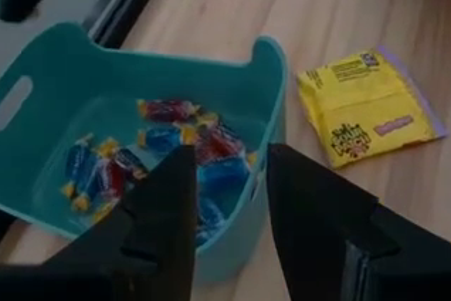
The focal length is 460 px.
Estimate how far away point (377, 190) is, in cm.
27.2
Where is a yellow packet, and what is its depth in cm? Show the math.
Pixel: (370, 117)
Endpoints: (312, 125), (416, 89)
Apparent span = sqrt((416 - 312)^2 + (125 - 89)^2) = 110 px
Physical span ≈ 7.1 cm
Depth = focal length * physical span / apparent span = 460 * 7.1 / 110 = 29.7 cm
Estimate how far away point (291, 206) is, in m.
0.086
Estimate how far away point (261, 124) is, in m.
0.318
